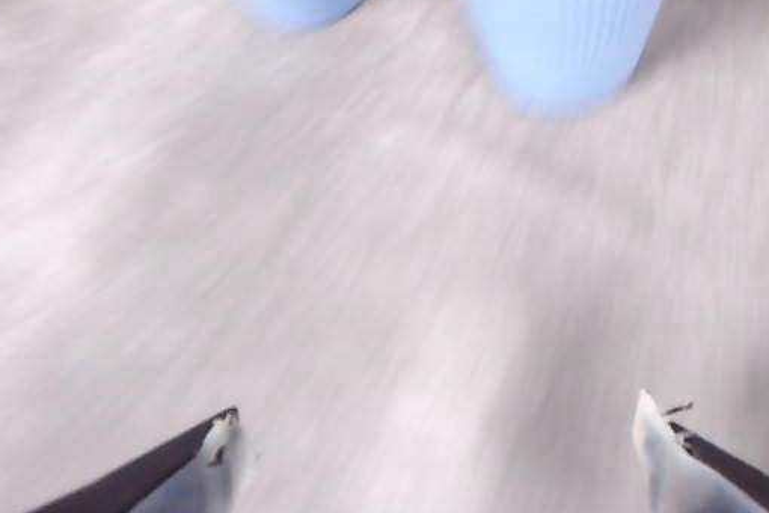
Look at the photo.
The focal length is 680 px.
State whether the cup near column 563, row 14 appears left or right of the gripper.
right
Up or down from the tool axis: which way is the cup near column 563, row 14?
up
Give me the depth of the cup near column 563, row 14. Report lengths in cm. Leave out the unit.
17.7
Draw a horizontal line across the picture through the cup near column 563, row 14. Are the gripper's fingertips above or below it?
below
